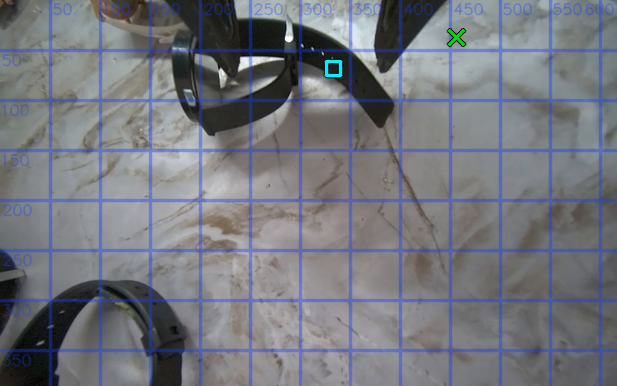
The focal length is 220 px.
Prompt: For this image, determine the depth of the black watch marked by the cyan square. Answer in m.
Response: 0.119 metres

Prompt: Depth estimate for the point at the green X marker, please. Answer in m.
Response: 0.118 metres

